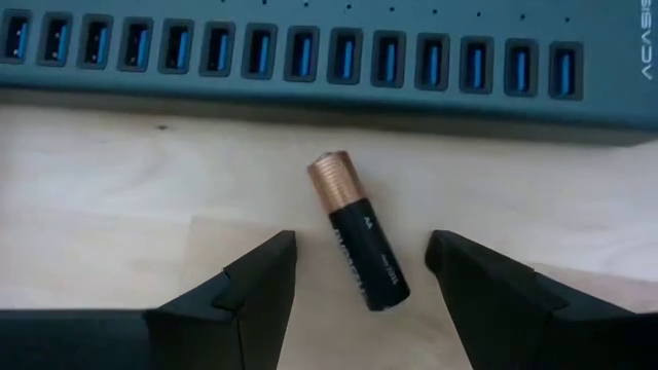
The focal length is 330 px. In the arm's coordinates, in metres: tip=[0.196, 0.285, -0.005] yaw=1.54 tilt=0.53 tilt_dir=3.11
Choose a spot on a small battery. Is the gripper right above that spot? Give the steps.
Small battery: at (332, 171)
Where the gripper would land: (363, 246)
Error right in the image ≈ -0.010 m
Error up in the image ≈ 0.022 m
Image right, in the arm's axes = (cos(yaw), sin(yaw)) = (cos(1.54), sin(1.54)) = (0.031, 1.000)
Image up, in the arm's axes = (-sin(yaw), cos(yaw)) = (-1.000, 0.031)
Move = error right × image right + error up × image up = -0.010 × (0.031, 1.000) + 0.022 × (-1.000, 0.031) = (-0.022, -0.009) m
New position = tip + move = (0.196, 0.285) + (-0.022, -0.009) = (0.174, 0.276) m
Length of the move = √((-0.022)² + (-0.009)²) = 0.024 m
Lined up (within 0.02 m)? 0.024 ≥ 0.02, so no
